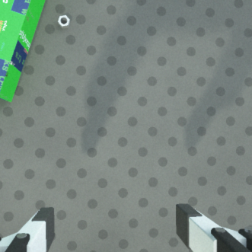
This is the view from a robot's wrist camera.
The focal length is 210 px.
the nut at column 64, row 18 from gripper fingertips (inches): 7.4
